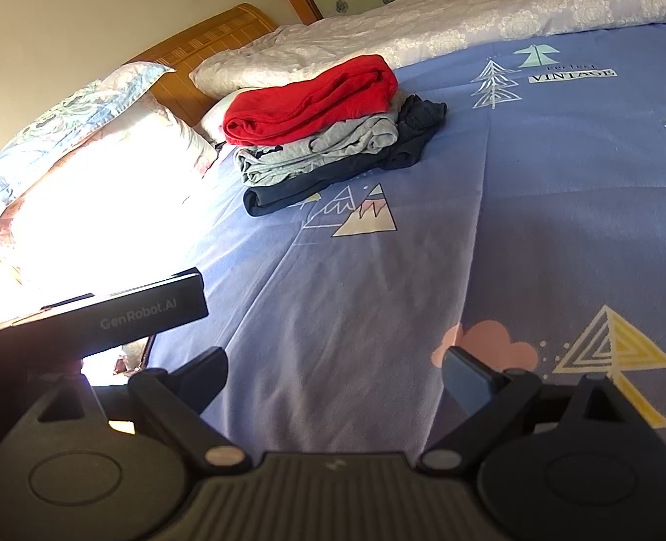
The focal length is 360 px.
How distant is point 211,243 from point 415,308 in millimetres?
443

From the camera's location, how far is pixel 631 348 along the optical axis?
0.643 ft

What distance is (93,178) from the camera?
73.3 cm

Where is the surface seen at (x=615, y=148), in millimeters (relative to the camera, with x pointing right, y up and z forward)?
(340, 145, 330)

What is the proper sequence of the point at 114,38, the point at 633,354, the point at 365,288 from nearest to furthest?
the point at 633,354
the point at 365,288
the point at 114,38

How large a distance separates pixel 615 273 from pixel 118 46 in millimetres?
1634

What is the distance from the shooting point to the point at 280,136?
0.530 m

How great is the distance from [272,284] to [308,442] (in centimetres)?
22.8

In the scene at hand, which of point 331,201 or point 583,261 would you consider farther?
point 331,201

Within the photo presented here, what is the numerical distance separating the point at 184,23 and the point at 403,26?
1031 millimetres

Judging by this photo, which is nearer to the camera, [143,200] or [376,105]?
[376,105]

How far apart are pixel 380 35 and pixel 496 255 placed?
101.7 centimetres

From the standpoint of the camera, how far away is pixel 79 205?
27.84 inches

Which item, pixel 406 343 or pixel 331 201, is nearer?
pixel 406 343

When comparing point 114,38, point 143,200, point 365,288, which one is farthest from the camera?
point 114,38

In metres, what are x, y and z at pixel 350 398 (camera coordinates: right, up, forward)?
(0.014, -0.105, 0.291)

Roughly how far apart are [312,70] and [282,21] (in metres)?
1.172

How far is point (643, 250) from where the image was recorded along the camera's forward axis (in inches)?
9.32

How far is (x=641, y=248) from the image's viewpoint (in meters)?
0.239

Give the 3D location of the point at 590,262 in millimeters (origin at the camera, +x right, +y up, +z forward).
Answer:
(222, 5, 263)

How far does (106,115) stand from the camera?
726 millimetres

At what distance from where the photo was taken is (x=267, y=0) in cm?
170.3

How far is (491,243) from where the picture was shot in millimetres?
337
